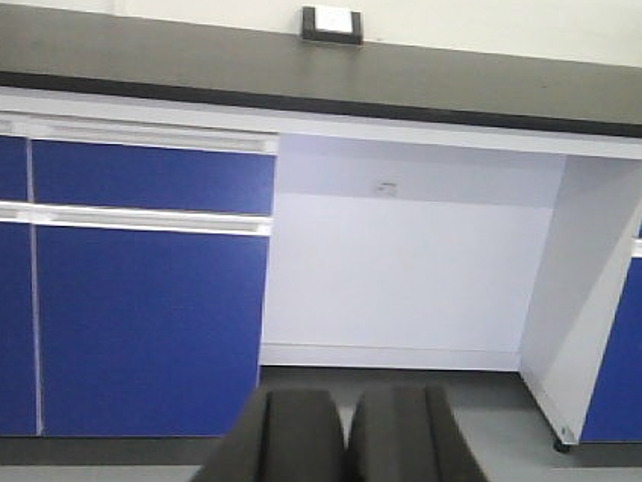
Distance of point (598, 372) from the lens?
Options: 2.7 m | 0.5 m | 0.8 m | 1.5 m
1.5 m
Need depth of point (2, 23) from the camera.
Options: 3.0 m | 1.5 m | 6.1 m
1.5 m
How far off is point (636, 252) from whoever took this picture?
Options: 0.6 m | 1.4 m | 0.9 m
1.4 m
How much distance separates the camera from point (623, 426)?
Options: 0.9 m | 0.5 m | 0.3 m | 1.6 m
1.6 m
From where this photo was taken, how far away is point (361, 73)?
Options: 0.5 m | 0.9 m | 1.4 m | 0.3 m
1.4 m
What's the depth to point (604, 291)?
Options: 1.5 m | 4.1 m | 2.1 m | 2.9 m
1.5 m
